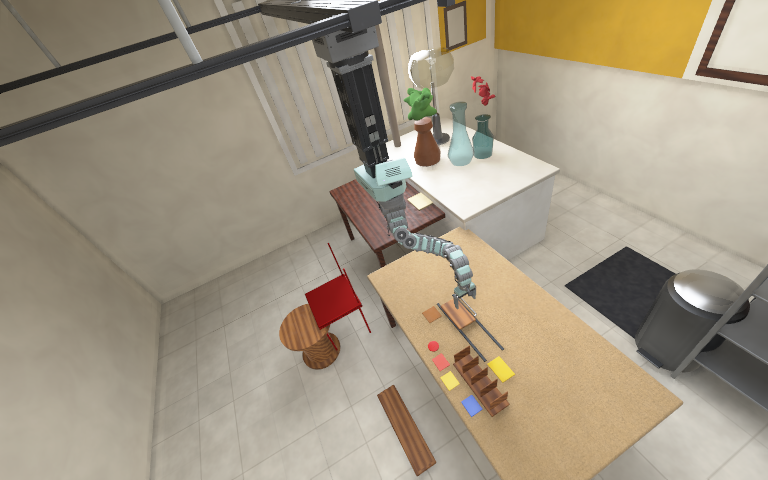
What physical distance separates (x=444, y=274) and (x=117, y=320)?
3.06 metres

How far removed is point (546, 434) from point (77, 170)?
4065mm

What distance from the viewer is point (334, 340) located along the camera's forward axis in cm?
301.8

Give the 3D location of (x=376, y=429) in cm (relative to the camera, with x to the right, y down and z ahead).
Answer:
(-5.6, 142.0, 241.8)

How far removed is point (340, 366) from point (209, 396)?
1.22 meters

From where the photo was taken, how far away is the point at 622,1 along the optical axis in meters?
2.66

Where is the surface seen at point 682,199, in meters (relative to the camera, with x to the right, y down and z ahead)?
(2.780, -0.377, 3.006)

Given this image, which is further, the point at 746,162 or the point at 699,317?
the point at 746,162

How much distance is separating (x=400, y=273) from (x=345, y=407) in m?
1.17

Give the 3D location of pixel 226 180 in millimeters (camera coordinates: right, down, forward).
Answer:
(-1703, -643, 3489)

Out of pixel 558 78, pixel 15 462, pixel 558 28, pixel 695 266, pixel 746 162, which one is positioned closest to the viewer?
pixel 15 462

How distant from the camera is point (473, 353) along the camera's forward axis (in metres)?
1.94

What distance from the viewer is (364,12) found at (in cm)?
113.8

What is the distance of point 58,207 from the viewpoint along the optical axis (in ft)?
9.69

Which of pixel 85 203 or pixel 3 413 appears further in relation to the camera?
pixel 85 203

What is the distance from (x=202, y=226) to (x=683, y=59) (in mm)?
4672

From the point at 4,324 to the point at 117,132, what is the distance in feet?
5.57

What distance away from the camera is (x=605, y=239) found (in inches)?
127.73

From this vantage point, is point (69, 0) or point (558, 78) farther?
point (558, 78)

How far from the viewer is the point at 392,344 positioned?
2.90 m

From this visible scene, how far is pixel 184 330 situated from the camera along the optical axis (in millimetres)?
3540

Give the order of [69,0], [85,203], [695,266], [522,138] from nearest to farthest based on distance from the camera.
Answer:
[69,0], [695,266], [85,203], [522,138]

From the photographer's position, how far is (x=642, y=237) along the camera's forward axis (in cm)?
316.9
